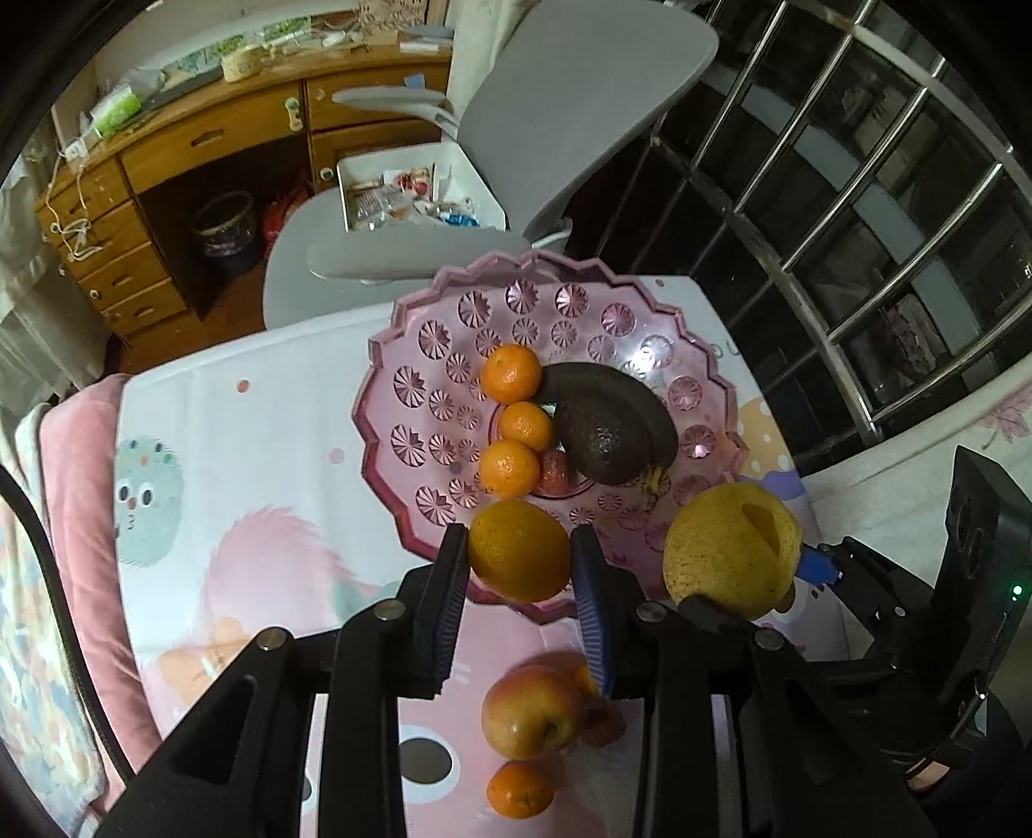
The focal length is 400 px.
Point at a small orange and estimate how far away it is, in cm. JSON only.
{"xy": [510, 374], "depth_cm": 27.5}
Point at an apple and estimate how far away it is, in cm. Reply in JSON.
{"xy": [532, 714], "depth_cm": 18.0}
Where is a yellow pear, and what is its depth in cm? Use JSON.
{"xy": [733, 545], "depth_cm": 13.5}
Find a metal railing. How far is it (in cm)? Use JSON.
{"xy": [825, 336], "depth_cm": 37.5}
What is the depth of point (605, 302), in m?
0.315
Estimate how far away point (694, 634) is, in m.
0.068
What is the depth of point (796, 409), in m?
0.453
